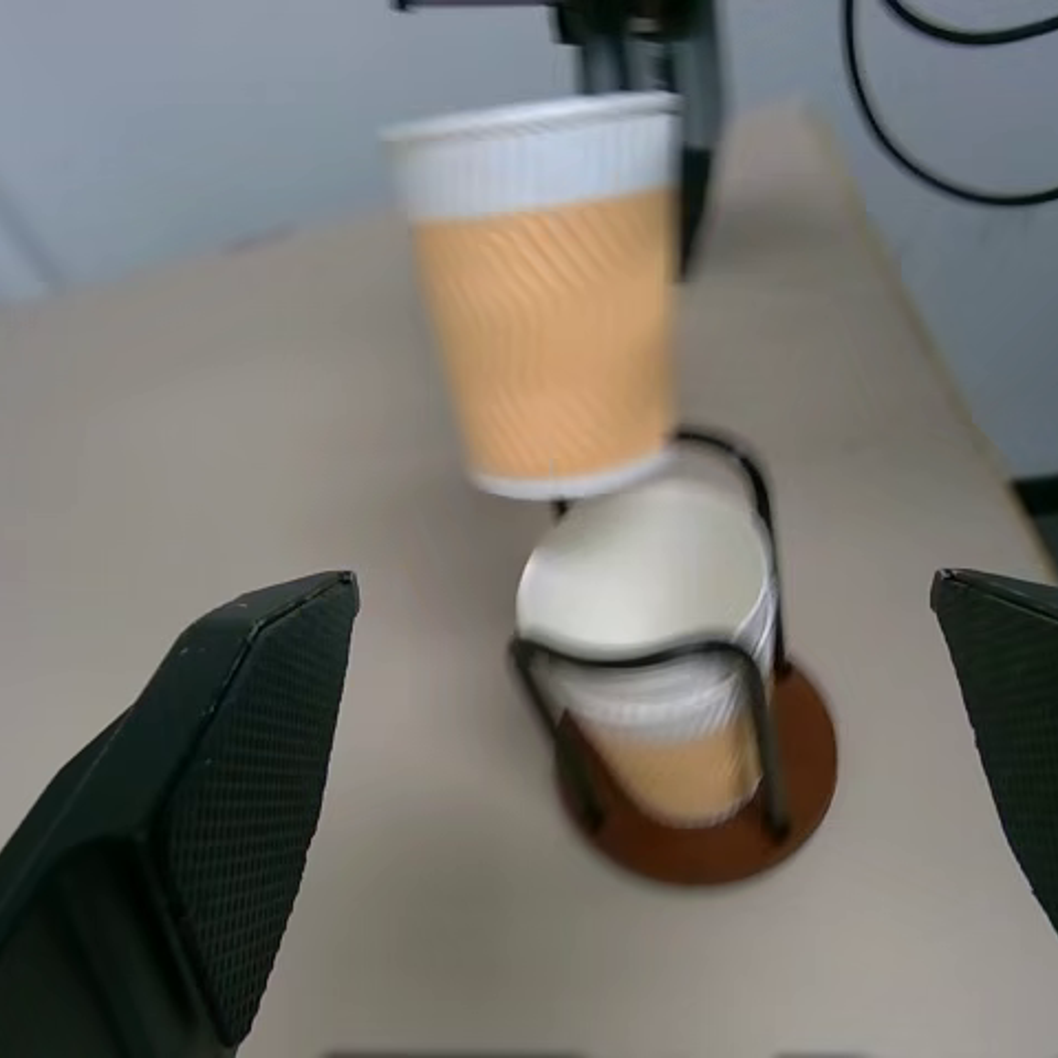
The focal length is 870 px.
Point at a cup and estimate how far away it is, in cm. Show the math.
Location: (541, 203)
Edge pixels: (528, 104), (582, 494)
Size in the image = sqrt((582 - 528)^2 + (494 - 104)^2) = 394 px
True size: about 9.3 cm
Depth = focal length * true size / size in the image = 870 * 9.3 / 394 = 20.5 cm
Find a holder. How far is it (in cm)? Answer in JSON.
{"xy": [792, 721], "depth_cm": 30.8}
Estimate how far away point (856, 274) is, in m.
0.494
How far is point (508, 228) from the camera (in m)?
0.198
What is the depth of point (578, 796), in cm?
29.1
